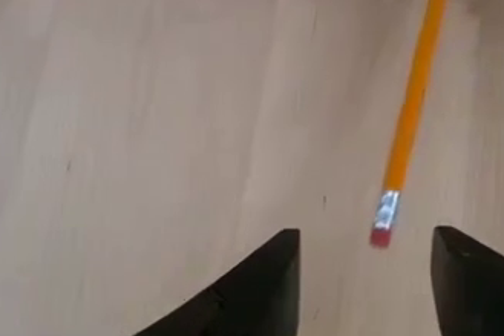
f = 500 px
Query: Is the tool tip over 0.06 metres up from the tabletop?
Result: Yes.
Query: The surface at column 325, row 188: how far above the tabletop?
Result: About 0.000 metres.
